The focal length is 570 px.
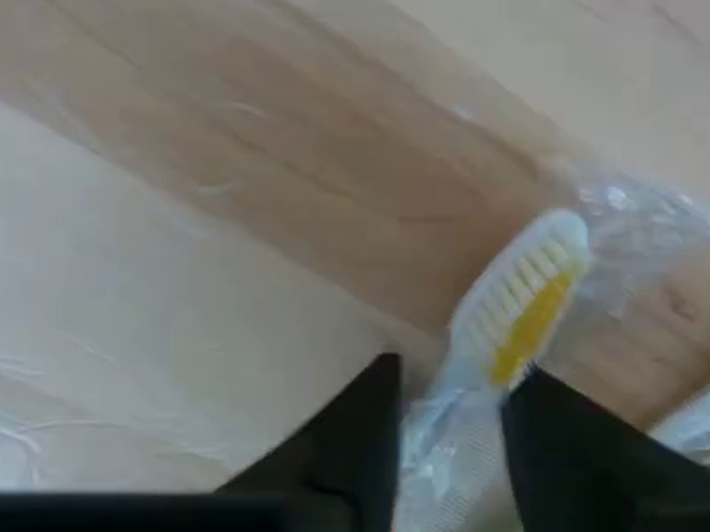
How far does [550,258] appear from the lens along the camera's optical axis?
0.306ft

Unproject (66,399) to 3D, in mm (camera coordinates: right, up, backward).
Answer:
(-48, -22, -99)

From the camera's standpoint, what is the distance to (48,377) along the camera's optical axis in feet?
0.319

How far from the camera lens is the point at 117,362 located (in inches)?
3.83

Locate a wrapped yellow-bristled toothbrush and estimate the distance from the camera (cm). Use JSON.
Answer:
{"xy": [518, 316], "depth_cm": 9.2}

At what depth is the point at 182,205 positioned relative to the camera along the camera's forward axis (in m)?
0.090

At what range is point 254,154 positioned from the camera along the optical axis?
0.088m

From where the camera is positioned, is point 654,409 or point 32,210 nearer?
point 32,210

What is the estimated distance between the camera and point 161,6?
0.081 metres

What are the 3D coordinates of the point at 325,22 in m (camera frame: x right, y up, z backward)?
(-0.004, 0.035, -0.083)

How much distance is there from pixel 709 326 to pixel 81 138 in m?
0.113

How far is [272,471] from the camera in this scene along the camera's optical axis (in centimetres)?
6.3

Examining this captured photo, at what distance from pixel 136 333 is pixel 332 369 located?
0.033 meters

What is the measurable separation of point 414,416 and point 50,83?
77 millimetres

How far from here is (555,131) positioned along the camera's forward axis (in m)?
0.091
